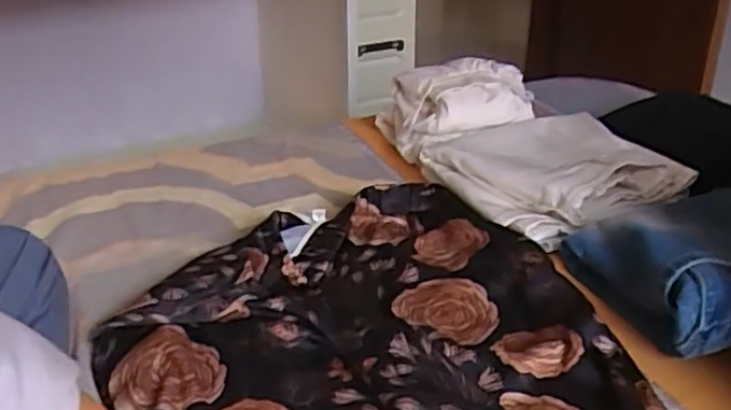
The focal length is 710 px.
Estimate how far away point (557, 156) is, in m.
0.930
